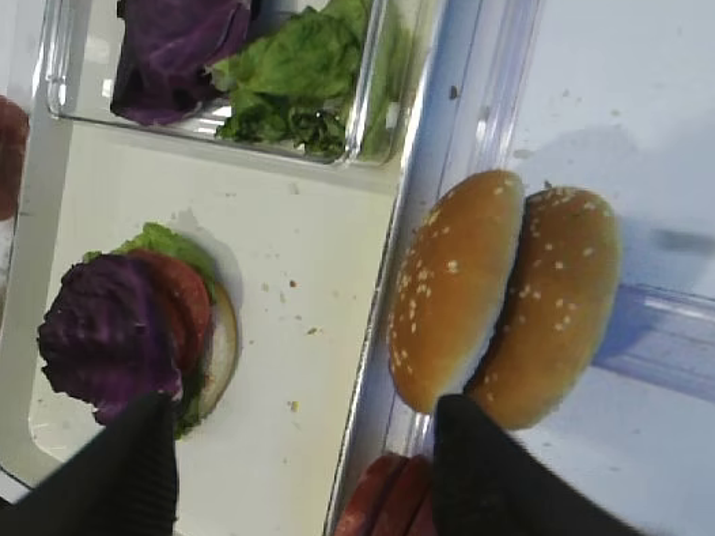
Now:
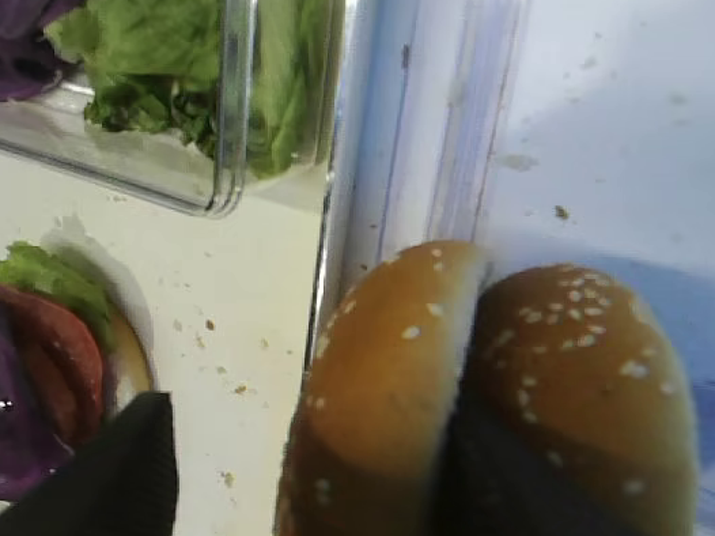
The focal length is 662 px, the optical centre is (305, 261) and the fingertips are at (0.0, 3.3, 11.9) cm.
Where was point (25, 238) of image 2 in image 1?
[154, 221]
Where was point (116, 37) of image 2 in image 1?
[268, 69]
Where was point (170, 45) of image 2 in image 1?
[304, 75]
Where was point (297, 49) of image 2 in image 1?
[387, 81]
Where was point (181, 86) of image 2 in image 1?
[296, 110]
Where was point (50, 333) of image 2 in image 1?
[174, 285]
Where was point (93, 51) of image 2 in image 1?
[247, 79]
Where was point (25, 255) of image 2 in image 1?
[157, 230]
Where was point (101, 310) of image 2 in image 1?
[208, 274]
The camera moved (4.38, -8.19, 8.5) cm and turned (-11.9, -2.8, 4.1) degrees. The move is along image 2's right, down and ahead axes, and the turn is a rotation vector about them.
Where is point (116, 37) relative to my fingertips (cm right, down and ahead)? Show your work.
In image 1: (268, 69)
Lens distortion: small
Without the rotation = (268, 69) rotated by (11.9, 2.8, -4.1) degrees = (279, -89)
Parallax in x = 279 − 116 = 163 px
Pixels from centre = 279 − 305 = -26 px
Depth = (focal length × move right − pixels from centre × move ahead) / parallax = (662 × 4.38 − (-26) × 8.5) / 163 = (2899.56 − (-221)) / 163 = 3120.56 / 163 = 19.1 cm
Right of the camera = (x − centre x) × depth / focal length = (116 − 305) × 19.1 / 662 = -5.5 cm
Down from the camera = (y − centre y) × depth / focal length = (37 − 261) × 19.1 / 662 = -6.5 cm
Offset = (right, down, depth) − fingertips = (-5.5, -6.5, 19.1) − (0.0, 3.3, 11.9) = (-5.5, -9.8, 7.2) cm
Between the fingers? no
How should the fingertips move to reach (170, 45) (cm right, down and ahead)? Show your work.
In image 1: (304, 75)
Lens distortion: small
Without the rotation = (304, 75) rotated by (11.9, 2.8, -4.1) degrees = (318, -86)
Parallax in x = 318 − 170 = 148 px
Pixels from centre = 318 − 305 = 13 px
Depth = (focal length × move right − pixels from centre × move ahead) / parallax = (662 × 4.38 − 13 × 8.5) / 148 = (2899.56 − 110.5) / 148 = 2789.06 / 148 = 18.8 cm
Right of the camera = (x − centre x) × depth / focal length = (170 − 305) × 18.8 / 662 = -3.8 cm
Down from the camera = (y − centre y) × depth / focal length = (45 − 261) × 18.8 / 662 = -6.1 cm
Offset = (right, down, depth) − fingertips = (-3.8, -6.1, 18.8) − (0.0, 3.3, 11.9) = (-3.8, -9.4, 6.9) cm
Between the fingers? no
